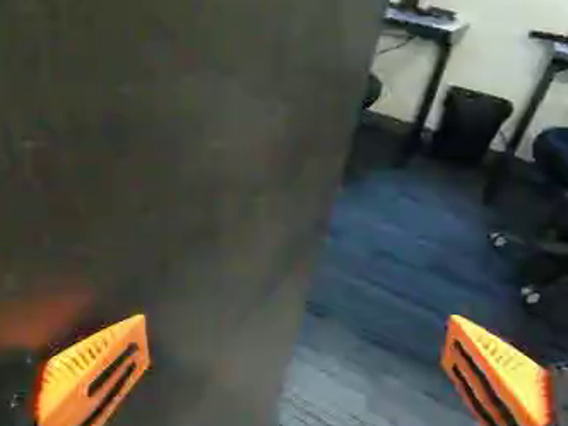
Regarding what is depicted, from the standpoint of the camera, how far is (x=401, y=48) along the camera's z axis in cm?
270.7

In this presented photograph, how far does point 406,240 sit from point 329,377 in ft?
2.718

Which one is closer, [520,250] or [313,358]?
[313,358]

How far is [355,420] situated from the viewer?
1.019 metres

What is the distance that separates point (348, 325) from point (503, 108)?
1.826 metres

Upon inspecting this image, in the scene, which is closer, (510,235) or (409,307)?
(409,307)

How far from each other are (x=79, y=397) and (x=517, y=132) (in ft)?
8.960

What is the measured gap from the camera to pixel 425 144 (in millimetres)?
2774

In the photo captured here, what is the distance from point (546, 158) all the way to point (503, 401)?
1.656 meters

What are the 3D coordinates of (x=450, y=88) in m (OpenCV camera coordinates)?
(1.028, -0.768, 2.563)

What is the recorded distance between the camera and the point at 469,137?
97.48 inches

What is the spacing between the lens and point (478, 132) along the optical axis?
8.043ft

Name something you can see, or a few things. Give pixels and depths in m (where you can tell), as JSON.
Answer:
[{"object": "bin", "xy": [467, 125], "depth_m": 2.448}, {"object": "dark door", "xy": [60, 65]}]

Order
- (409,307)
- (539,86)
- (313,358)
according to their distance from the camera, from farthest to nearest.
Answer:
(539,86) > (409,307) > (313,358)

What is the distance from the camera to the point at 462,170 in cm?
251.1

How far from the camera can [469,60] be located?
8.289 feet

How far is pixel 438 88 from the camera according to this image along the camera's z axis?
2.681 metres

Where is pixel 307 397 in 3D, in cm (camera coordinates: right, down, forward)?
(6.0, 49.0, 105.2)
